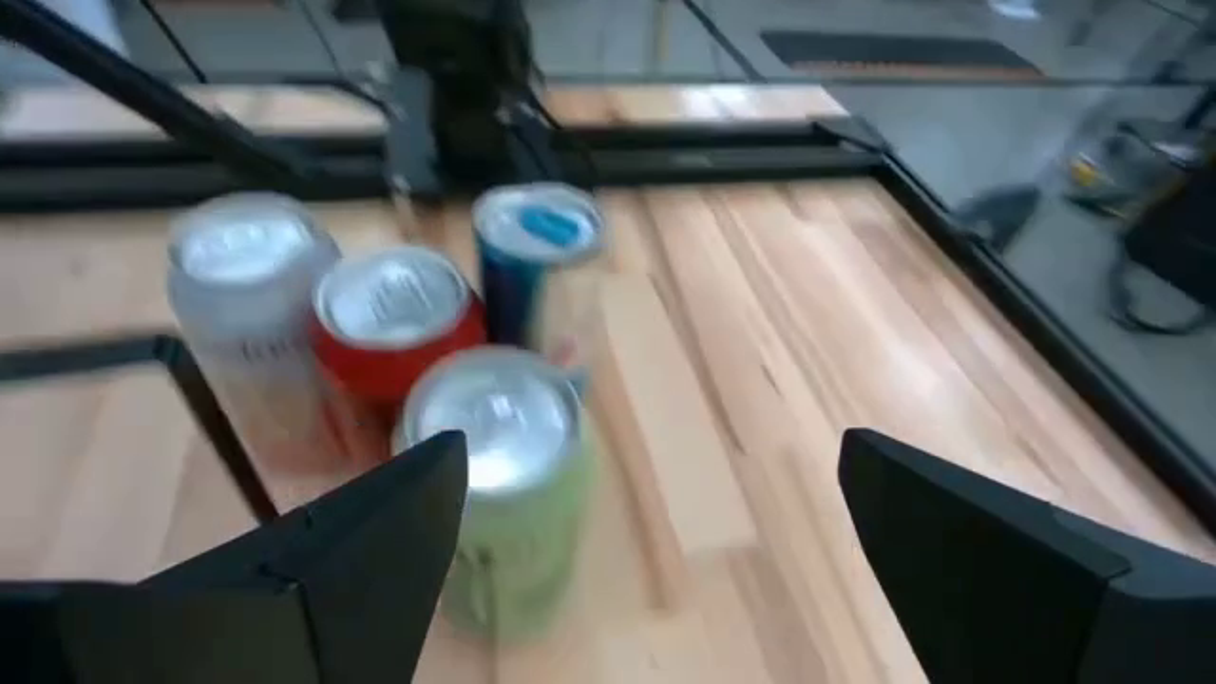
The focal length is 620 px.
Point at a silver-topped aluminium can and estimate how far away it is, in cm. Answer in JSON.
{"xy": [538, 221], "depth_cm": 24.5}
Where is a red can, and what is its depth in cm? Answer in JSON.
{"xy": [399, 310], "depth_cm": 22.0}
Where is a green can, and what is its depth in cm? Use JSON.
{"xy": [496, 396], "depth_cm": 19.6}
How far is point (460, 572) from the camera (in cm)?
20.2
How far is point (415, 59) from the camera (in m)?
0.41
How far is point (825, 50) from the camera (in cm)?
305.2
